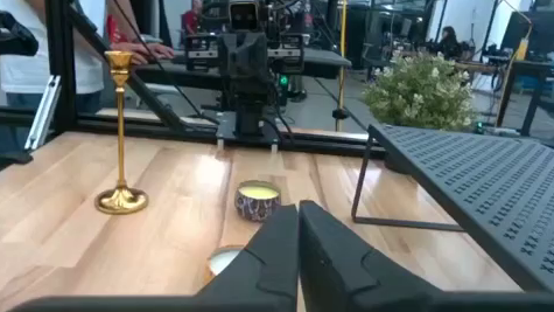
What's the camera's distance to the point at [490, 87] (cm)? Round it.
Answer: 494cm
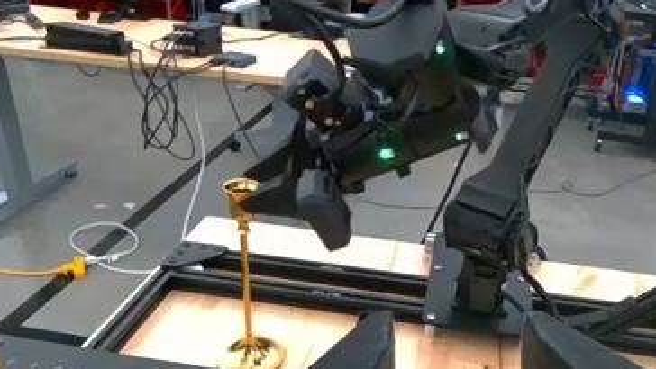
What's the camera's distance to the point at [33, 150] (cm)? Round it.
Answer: 337cm
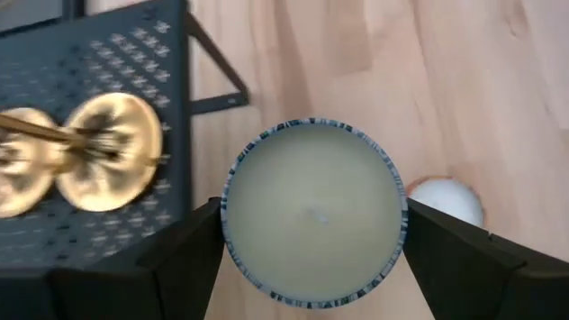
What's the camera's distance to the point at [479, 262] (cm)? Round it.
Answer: 6cm
